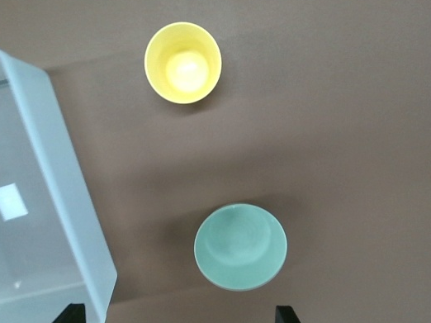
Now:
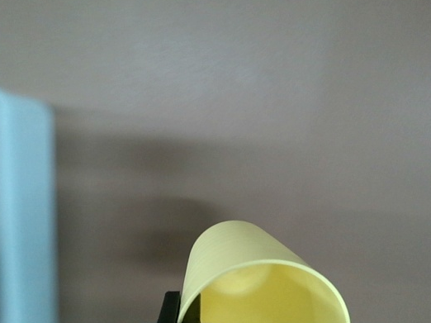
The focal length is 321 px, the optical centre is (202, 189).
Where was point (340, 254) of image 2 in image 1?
[303, 109]
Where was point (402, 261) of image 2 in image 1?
[363, 99]
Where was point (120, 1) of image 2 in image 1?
out of view
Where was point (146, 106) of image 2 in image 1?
[107, 39]
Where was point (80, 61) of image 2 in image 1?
[53, 23]
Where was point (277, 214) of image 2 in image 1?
[234, 90]
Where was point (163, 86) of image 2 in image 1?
[113, 19]
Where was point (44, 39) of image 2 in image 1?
[26, 17]
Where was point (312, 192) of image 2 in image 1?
[256, 62]
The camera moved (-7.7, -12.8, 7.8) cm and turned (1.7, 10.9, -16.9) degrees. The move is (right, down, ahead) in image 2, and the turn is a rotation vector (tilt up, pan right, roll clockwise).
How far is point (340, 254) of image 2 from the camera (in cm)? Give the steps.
Same point in image 1: (303, 109)
Lens distortion: small
With the camera's turn undone = (303, 109) rotated by (-1.7, -10.9, 16.9) degrees = (256, 145)
Shift in y = 145 - 254 = -109 px
Pixels from centre = 145 - 189 = -44 px
Depth = (focal length * move down - pixels from centre * move ahead) / shift = (321 * (-12.8) - (-44) * 7.8) / (-109) = (-4108.8 - (-343.2)) / (-109) = -3765.6 / (-109) = 34.5 cm
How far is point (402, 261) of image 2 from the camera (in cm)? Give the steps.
Same point in image 1: (363, 99)
Lens distortion: small
With the camera's turn undone = (363, 99) rotated by (-1.7, -10.9, 16.9) degrees = (308, 153)
Shift in y = 153 - 261 = -108 px
Pixels from centre = 153 - 189 = -36 px
Depth = (focal length * move down - pixels from centre * move ahead) / shift = (321 * (-12.8) - (-36) * 7.8) / (-108) = (-4108.8 - (-280.8)) / (-108) = -3828 / (-108) = 35.4 cm
